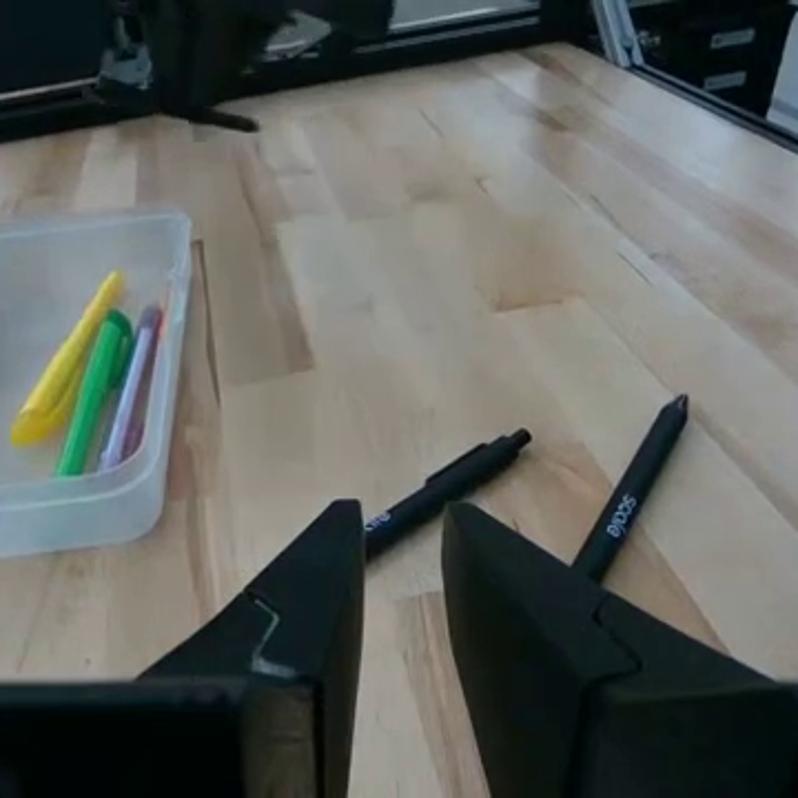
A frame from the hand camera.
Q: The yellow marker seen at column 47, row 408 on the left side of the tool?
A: yep
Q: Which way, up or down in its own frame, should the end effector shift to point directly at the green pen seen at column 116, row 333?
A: down
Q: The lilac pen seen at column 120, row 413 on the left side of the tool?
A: yep
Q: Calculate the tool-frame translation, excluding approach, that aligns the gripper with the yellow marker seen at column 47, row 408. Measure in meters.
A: left: 0.137 m and down: 0.053 m
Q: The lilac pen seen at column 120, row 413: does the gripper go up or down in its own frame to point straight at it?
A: down
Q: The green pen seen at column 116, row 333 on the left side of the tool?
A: yep
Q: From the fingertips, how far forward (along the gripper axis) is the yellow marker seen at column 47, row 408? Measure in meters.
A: 0.196 m
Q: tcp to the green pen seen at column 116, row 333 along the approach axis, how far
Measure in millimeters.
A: 244 mm
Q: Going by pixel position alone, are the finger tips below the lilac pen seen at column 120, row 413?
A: yep
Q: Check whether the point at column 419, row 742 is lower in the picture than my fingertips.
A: yep
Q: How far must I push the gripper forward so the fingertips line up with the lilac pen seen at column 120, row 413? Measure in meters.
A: 0.194 m
